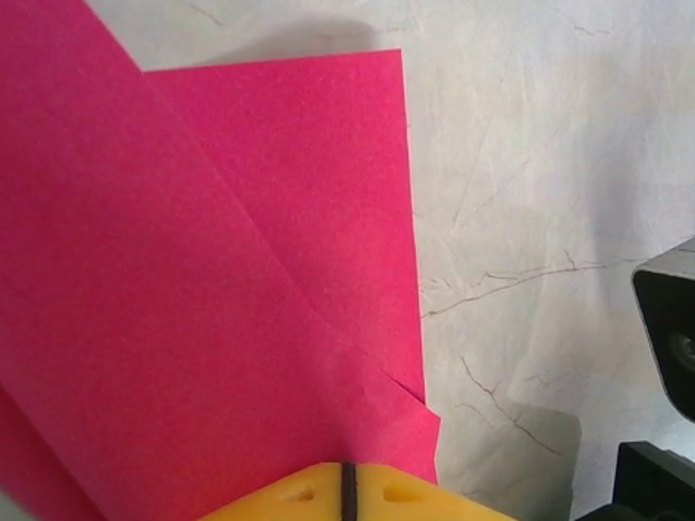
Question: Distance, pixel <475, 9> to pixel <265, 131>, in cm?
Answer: 4.9 cm

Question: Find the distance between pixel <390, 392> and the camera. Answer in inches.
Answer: 3.8 in

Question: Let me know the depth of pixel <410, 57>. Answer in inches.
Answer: 3.6 in

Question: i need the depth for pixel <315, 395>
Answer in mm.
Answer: 85 mm

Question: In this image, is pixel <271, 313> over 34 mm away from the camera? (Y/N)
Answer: Y

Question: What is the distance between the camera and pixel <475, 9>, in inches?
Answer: 3.9 in

